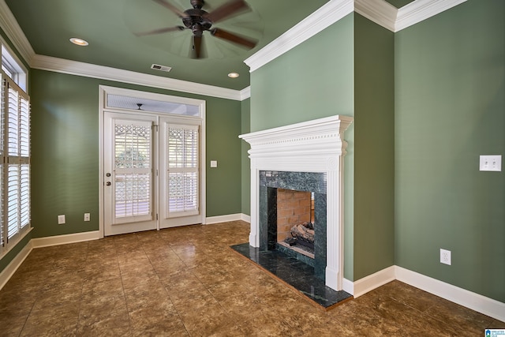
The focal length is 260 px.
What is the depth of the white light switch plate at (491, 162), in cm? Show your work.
Edges: (479, 163), (501, 163)
Physical size ≈ 17.9 cm
Apparent size = 501 - 479 = 22 px
Distance from the camera = focal length · physical size / apparent size = 260 · 17.9 / 22 = 211.5 cm
